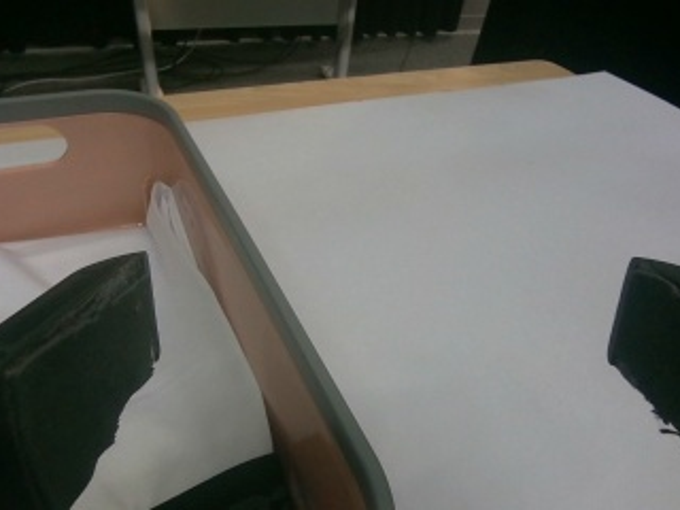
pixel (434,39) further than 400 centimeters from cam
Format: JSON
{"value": false}
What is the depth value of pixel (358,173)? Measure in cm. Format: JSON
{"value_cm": 38.1}
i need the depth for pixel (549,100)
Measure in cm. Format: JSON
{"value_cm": 54.2}
